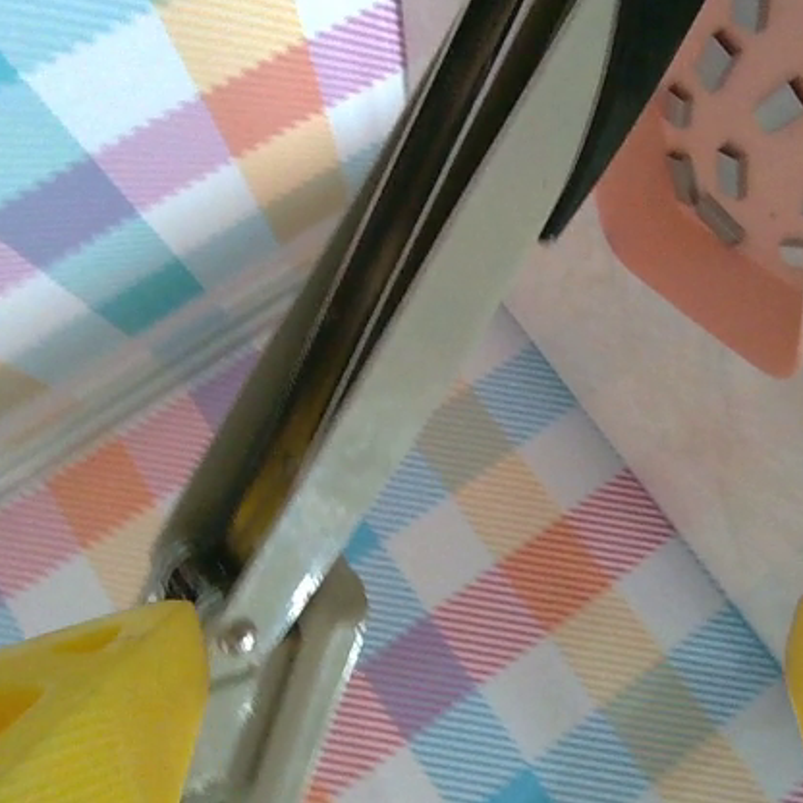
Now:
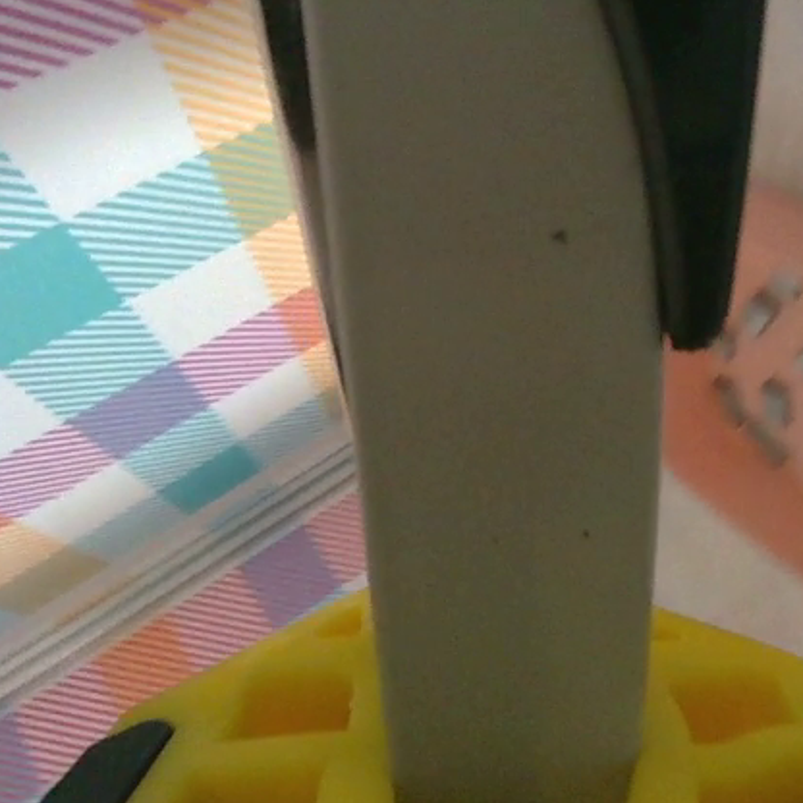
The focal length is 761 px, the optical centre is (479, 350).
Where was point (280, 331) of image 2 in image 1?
[210, 128]
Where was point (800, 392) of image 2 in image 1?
[757, 154]
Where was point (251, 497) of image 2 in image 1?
[197, 320]
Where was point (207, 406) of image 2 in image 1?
[135, 213]
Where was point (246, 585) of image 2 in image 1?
[197, 410]
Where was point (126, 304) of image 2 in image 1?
[21, 79]
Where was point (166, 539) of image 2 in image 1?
[110, 362]
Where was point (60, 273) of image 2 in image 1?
out of view
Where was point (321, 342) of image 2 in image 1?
[258, 146]
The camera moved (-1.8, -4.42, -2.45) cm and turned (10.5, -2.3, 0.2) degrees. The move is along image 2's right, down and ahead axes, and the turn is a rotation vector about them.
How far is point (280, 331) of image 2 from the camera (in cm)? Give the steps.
Same point in image 1: (210, 128)
Lens distortion: small
With the camera's turn undone = (210, 128) rotated by (-10.5, 2.3, -0.2) degrees = (252, 276)
Shift in y = 276 - 331 = -55 px
Pixels from centre = 276 - 350 = -74 px
Depth = (focal length * move down - pixels from centre * move ahead) / shift = (761 * (-4.42) - (-74) * (-2.45)) / (-55) = (-3363.62 - 181.3) / (-55) = -3544.92 / (-55) = 64.5 cm
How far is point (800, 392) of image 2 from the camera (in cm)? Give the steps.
Same point in image 1: (757, 154)
Lens distortion: small
With the camera's turn undone = (757, 154) rotated by (-10.5, 2.3, -0.2) degrees = (783, 295)
Shift in y = 295 - 392 = -97 px
Pixels from centre = 295 - 350 = -55 px
Depth = (focal length * move down - pixels from centre * move ahead) / shift = (761 * (-4.42) - (-55) * (-2.45)) / (-97) = (-3363.62 - 134.75) / (-97) = -3498.37 / (-97) = 36.1 cm
